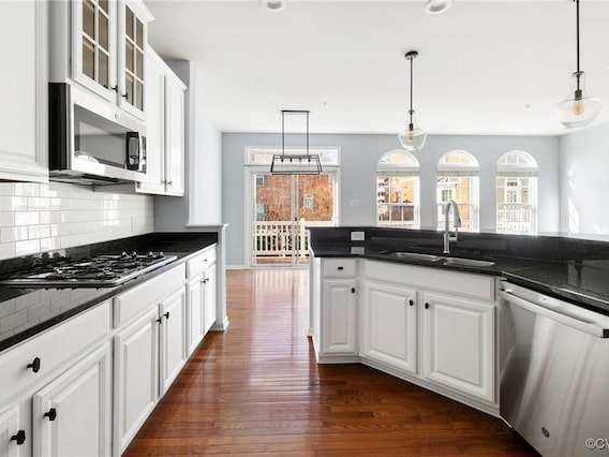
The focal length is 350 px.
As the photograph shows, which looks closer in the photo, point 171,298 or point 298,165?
point 171,298

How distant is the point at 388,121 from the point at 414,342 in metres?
4.92

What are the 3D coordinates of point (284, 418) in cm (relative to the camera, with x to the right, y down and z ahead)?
(-12, 111, 208)

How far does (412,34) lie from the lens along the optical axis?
3103mm

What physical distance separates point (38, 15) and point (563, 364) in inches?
105

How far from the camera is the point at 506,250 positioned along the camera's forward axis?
255cm

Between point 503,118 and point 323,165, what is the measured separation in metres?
3.36

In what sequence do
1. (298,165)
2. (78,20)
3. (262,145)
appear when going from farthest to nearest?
(262,145) → (298,165) → (78,20)

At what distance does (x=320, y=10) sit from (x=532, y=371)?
108 inches

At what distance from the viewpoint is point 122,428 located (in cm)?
162

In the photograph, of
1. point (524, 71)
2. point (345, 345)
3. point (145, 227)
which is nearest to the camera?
point (345, 345)

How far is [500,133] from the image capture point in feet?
24.2

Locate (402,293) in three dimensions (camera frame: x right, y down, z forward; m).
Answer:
(0.67, 0.44, 2.40)

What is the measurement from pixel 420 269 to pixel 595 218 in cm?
663

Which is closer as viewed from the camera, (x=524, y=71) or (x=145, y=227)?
(x=145, y=227)

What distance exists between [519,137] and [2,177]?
8683mm

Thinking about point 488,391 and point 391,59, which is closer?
point 488,391

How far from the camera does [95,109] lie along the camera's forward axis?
179 centimetres

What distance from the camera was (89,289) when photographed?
1477mm

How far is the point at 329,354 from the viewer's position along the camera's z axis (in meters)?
2.77

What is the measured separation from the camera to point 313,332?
10.8ft

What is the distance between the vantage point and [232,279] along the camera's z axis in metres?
6.19

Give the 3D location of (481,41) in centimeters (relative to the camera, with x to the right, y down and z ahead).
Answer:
(163, -172, 323)
